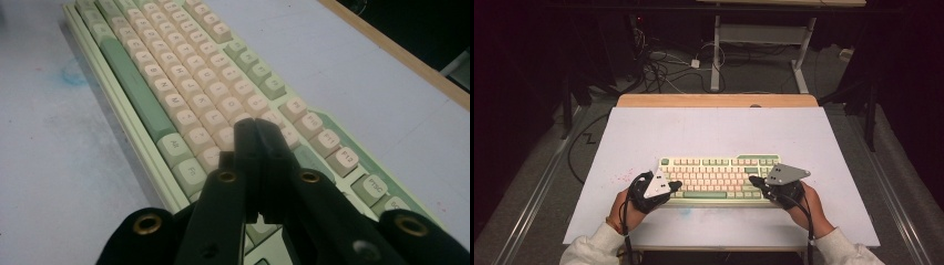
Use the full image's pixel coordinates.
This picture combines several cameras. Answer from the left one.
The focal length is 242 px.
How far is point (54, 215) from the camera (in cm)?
15.1
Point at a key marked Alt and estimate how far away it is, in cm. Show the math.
Position in the image: (172, 146)
Edge pixels: (165, 134), (181, 161)
Size in pixels = √((181 − 165)² + (161 − 134)²) = 31 px
Real size ≈ 2.2 cm
Distance = focal length × real size ÷ size in pixels = 242 × 2.2 ÷ 31 = 17.2 cm
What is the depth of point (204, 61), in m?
0.224
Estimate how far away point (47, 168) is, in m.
0.166
